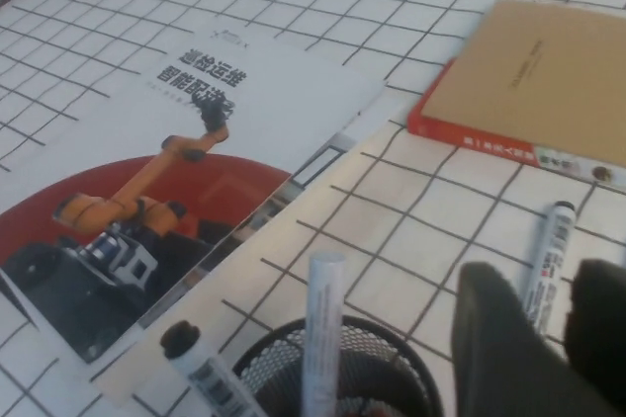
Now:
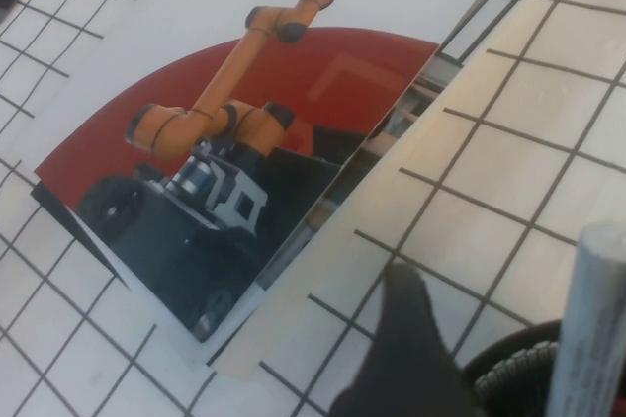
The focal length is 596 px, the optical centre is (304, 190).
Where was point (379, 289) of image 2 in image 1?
[233, 341]
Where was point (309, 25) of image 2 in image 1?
[207, 152]
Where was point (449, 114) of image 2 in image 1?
[299, 224]
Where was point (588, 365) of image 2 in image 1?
[315, 326]
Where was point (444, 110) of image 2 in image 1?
[297, 221]
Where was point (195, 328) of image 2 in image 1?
[84, 353]
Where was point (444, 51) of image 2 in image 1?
[294, 179]
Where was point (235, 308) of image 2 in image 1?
[119, 341]
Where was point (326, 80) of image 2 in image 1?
[214, 189]
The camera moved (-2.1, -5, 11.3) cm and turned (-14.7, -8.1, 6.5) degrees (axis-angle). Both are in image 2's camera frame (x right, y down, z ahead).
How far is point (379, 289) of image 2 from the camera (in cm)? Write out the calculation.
Match in image 1: (233, 341)
Lens distortion: small
With the camera's turn undone = (233, 341) rotated by (14.7, 8.1, -6.5) degrees = (327, 187)
Disparity in y = 187 - 289 = -102 px
Pixels from centre = 187 - 190 = -3 px
Depth = (focal length * move down - pixels from centre * move ahead) / disparity = (596 * (-5) - (-3) * 11.3) / (-102) = (-2980 - (-33.9)) / (-102) = -2946.1 / (-102) = 28.9 cm
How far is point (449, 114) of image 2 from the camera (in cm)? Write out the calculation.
Match in image 1: (299, 224)
Lens distortion: small
With the camera's turn undone = (299, 224) rotated by (14.7, 8.1, -6.5) degrees = (380, 65)
Disparity in x = 380 - 449 = -69 px
Pixels from centre = 380 - 304 = 76 px
Depth = (focal length * move right - pixels from centre * move ahead) / disparity = (596 * (-2.1) - 76 * 11.3) / (-69) = (-1251.6 - 858.8) / (-69) = -2110.4 / (-69) = 30.6 cm
